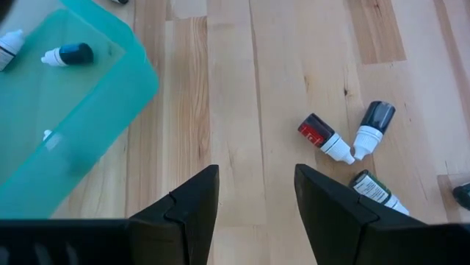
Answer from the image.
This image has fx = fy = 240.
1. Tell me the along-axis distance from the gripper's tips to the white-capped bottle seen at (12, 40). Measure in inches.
6.3in more.
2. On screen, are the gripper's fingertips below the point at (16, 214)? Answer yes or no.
No.
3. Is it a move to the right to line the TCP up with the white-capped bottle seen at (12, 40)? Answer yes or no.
No.
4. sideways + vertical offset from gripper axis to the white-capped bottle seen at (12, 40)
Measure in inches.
Shift 9.4in left and 2.5in up.
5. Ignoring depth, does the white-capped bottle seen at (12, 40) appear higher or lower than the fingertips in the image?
The white-capped bottle seen at (12, 40) is higher in the image.
